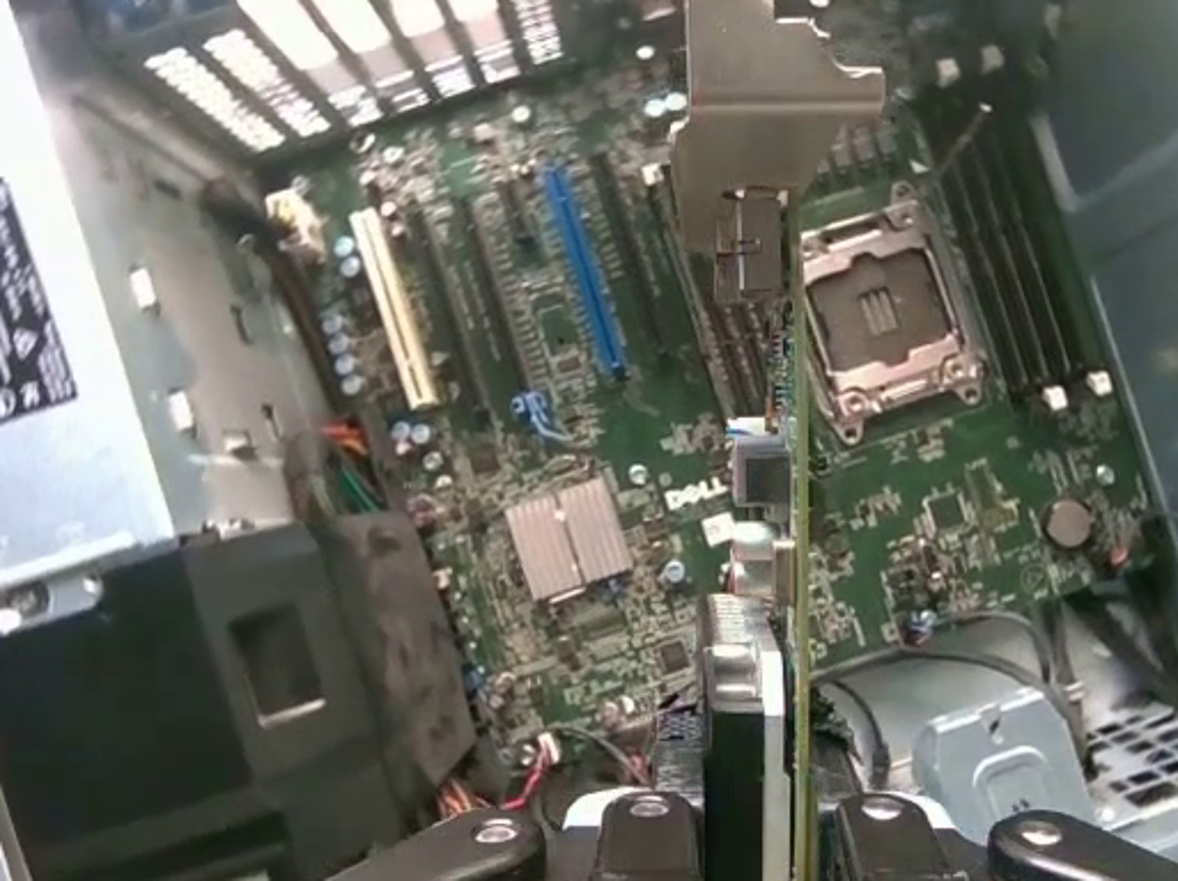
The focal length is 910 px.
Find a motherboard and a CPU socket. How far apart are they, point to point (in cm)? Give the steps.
Motherboard: pixel (556, 372), depth ~ 39.1 cm
CPU socket: pixel (887, 310), depth ~ 39.4 cm
Offset across the image ~ 14.6 cm
Depth offset = 39.4 - 39.1 = 0.3 cm
Total distance = sqrt(offset across the image**2 + depth offset**2) = sqrt(14.6**2 + 0.3**2) = 14.6 cm
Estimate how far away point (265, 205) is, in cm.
38.4
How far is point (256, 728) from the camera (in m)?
0.244
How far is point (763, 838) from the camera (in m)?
0.119
